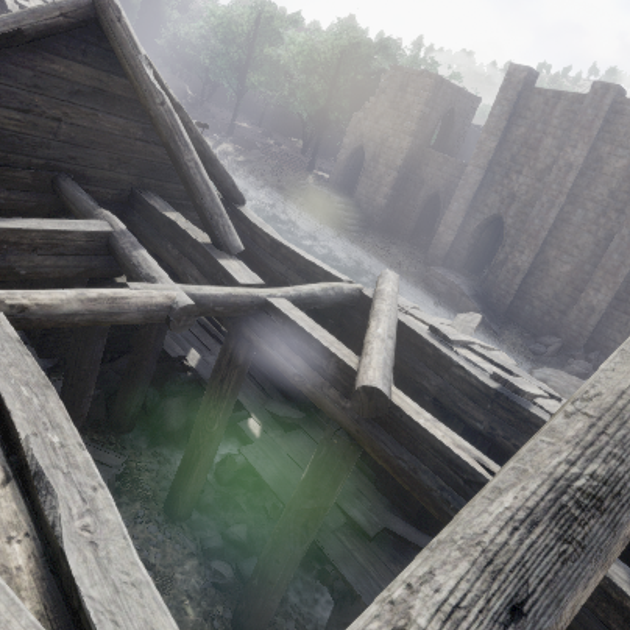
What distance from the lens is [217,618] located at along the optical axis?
8.48 m

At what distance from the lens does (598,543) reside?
1.78m

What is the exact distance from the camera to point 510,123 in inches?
1106

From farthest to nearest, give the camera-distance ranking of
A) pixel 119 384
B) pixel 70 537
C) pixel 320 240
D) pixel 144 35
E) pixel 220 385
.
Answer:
pixel 144 35, pixel 320 240, pixel 119 384, pixel 220 385, pixel 70 537

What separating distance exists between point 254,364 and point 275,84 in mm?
39185

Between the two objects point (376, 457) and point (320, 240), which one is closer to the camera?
point (376, 457)

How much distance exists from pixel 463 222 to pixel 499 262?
3.41m

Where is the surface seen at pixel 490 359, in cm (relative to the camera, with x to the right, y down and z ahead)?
(315, 76, 918)

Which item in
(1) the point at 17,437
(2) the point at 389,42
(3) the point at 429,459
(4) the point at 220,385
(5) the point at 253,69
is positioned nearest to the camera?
(1) the point at 17,437

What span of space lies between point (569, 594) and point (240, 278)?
262 inches

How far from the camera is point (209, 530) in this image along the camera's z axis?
9966 mm

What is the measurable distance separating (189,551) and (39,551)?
6888 mm

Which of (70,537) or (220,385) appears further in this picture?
(220,385)

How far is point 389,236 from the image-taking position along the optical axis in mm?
34839

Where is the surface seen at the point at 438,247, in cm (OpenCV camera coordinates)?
(780, -440, 3136)

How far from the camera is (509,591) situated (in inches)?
64.5

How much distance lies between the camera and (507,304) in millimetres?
28246

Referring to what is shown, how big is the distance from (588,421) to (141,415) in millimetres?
11093

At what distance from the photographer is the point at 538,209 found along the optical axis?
2677cm

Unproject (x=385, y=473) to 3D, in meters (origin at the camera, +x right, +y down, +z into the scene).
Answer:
(1.30, 2.86, 9.52)

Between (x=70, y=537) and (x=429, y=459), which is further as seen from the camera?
(x=429, y=459)

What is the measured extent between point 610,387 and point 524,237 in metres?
27.7

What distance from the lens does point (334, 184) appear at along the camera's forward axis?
37.7 m
